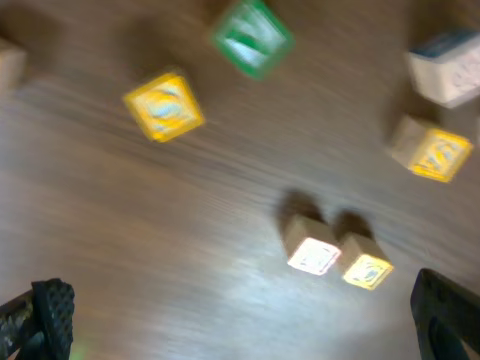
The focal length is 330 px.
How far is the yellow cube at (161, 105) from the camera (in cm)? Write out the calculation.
Actual size ≈ 3.3 cm
Edges: (150, 82), (177, 135)
Size in pixels = sqrt((177 - 150)^2 + (135 - 82)^2) = 59 px
Depth = focal length * actual size / size in pixels = 330 * 3.3 / 59 = 18.5 cm
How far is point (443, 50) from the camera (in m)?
0.193
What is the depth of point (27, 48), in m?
0.187
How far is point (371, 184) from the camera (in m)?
0.261
